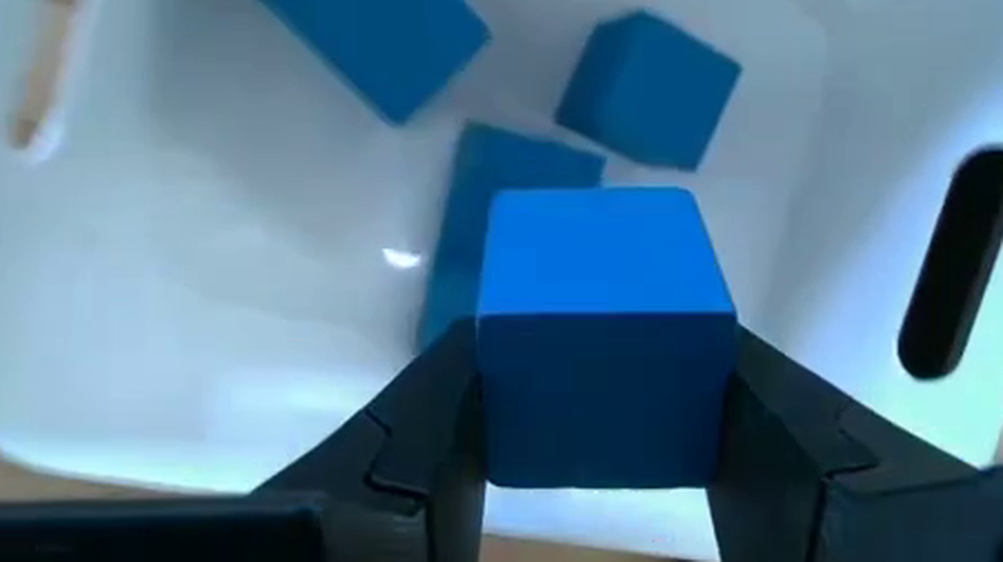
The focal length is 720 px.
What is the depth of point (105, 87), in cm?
16.6
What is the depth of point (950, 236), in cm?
17.5
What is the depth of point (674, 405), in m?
0.086
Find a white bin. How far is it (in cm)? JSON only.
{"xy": [167, 269], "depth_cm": 18.2}
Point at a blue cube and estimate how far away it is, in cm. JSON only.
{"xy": [606, 320], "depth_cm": 8.2}
